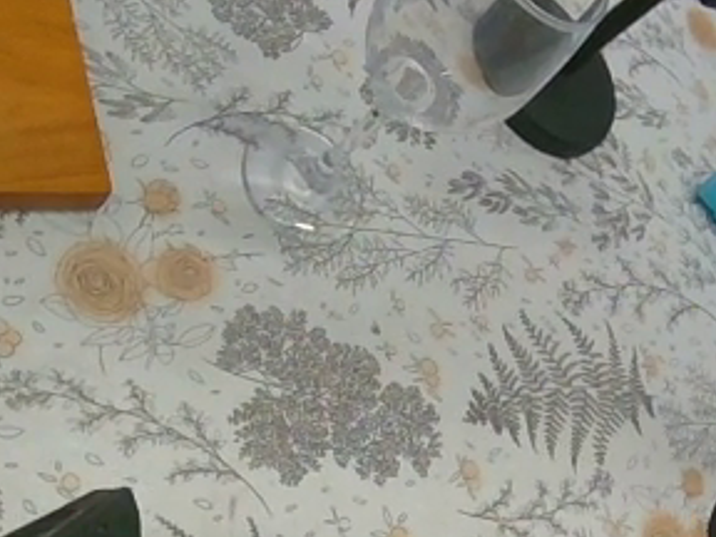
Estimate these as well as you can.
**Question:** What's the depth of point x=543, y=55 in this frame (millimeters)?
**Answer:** Roughly 395 millimeters from the viewpoint.

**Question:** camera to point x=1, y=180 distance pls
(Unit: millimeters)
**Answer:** Estimated at 425 millimeters.

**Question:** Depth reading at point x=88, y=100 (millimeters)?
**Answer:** Maybe 461 millimeters.

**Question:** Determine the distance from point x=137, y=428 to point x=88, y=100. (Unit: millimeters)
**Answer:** They're about 149 millimeters apart.

